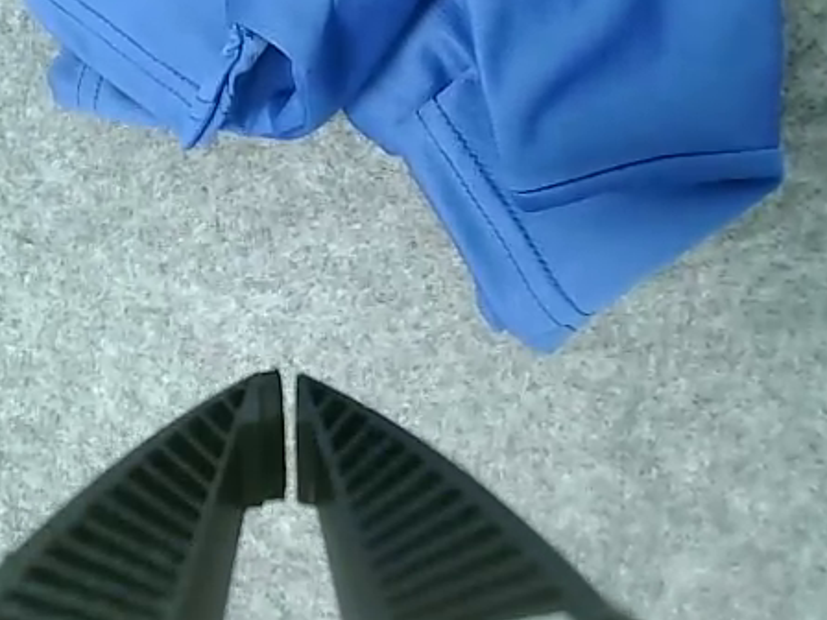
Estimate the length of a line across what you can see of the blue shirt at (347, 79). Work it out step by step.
Actual size: about 21.4 cm
Opposite edges: (50, 79), (781, 79)
Apparent size = 781 - 50 = 731 px
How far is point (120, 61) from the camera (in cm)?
26.6
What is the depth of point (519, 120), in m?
0.191
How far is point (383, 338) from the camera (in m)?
0.262
